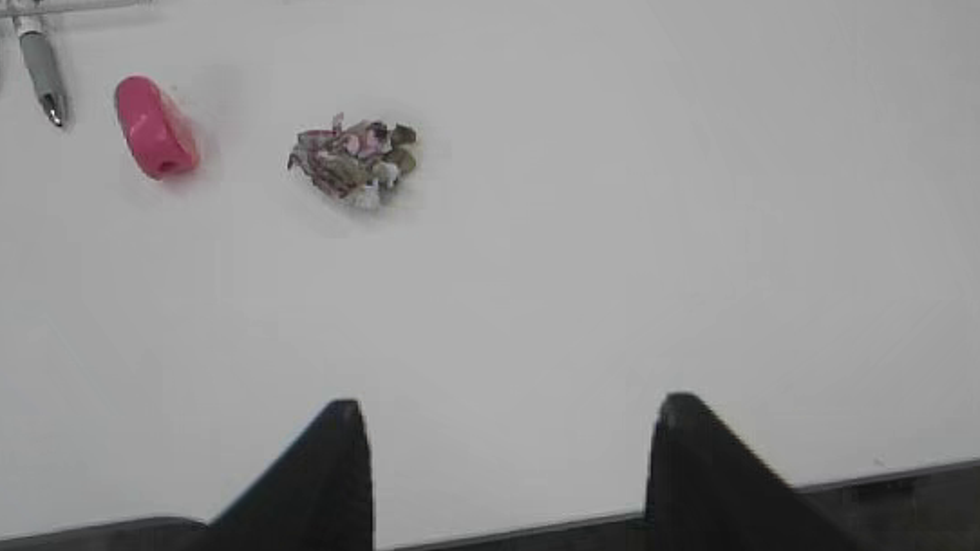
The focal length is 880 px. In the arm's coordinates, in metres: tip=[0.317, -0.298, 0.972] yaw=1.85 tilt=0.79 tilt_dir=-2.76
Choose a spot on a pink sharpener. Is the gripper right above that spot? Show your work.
Pink sharpener: pixel (158, 129)
Spot straight below the gripper: (555, 509)
Gap right in the image ≈ -0.156 m
Gap up in the image ≈ 0.150 m
Image right, in the arm's axes = (cos(yaw), sin(yaw)) = (cos(1.85), sin(1.85)) = (-0.276, 0.961)
Image up, in the arm's axes = (-sin(yaw), cos(yaw)) = (-0.961, -0.276)
Move = gap right × image right + gap up × image up = -0.156 × (-0.276, 0.961) + 0.150 × (-0.961, -0.276) = (-0.101, -0.191) m
New position = tip + move = (0.317, -0.298) + (-0.101, -0.191) = (0.216, -0.489) m
Length of the move = √((-0.101)² + (-0.191)²) = 0.216 m
Lined up (within 0.02 m)? 0.216 ≥ 0.02, so no
